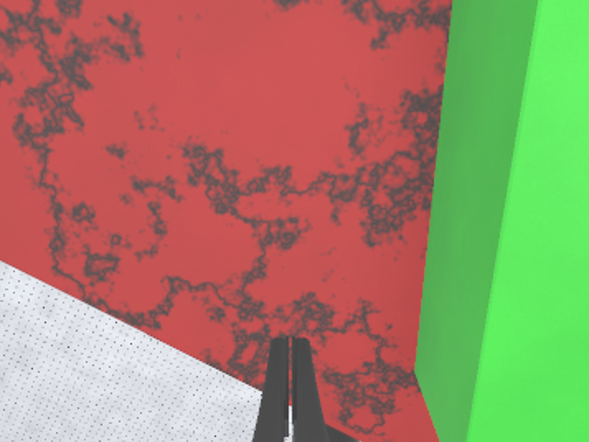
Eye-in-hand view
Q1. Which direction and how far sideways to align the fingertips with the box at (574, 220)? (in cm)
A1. right: 8.8 centimetres

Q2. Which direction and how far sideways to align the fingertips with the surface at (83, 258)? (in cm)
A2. left: 10.7 centimetres

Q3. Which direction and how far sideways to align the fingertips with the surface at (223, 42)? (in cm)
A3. left: 2.9 centimetres

